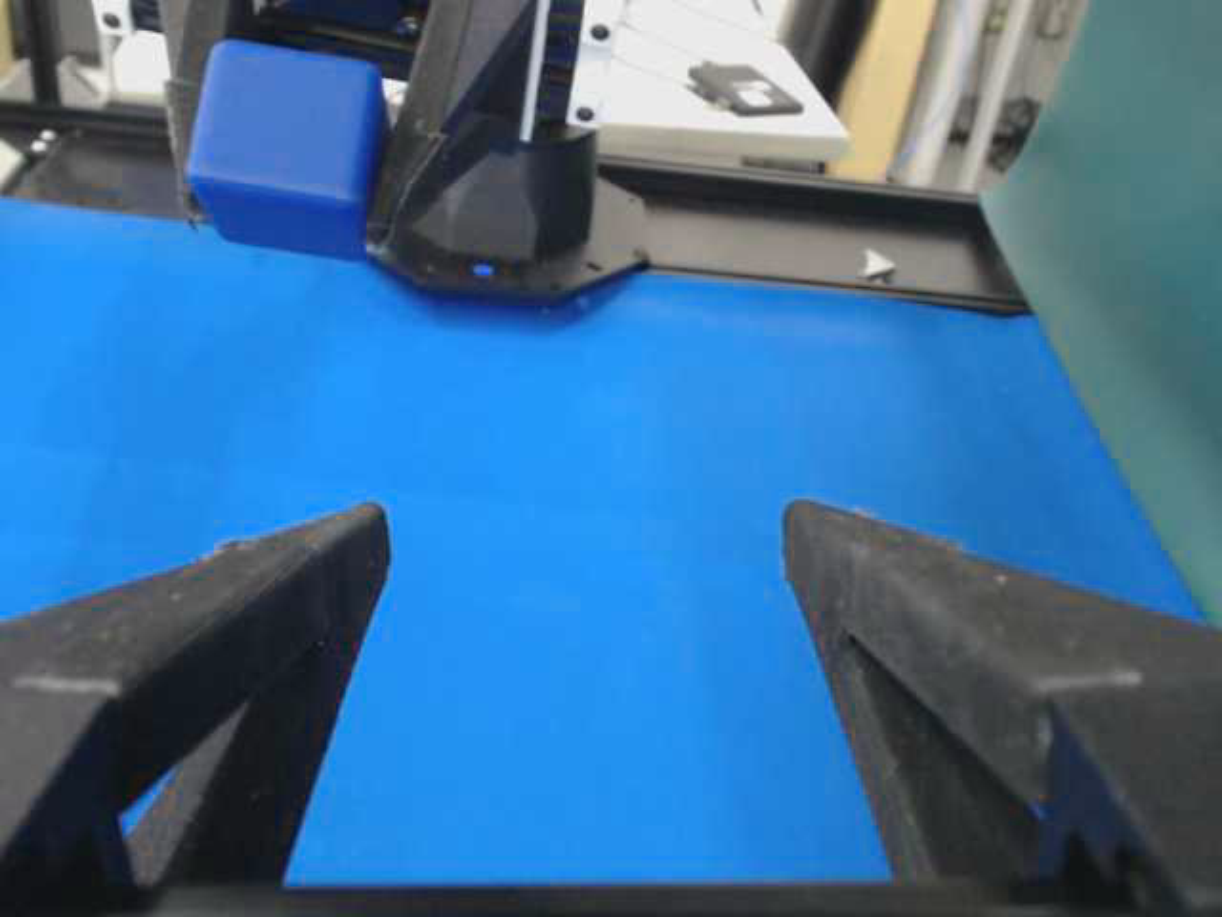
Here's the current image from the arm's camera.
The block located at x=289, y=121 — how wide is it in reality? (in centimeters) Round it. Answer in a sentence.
From the image, the width of the block located at x=289, y=121 is estimated at 4cm.
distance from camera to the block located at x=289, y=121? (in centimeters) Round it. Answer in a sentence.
From the viewpoint of this photo, the block located at x=289, y=121 is 28cm away.
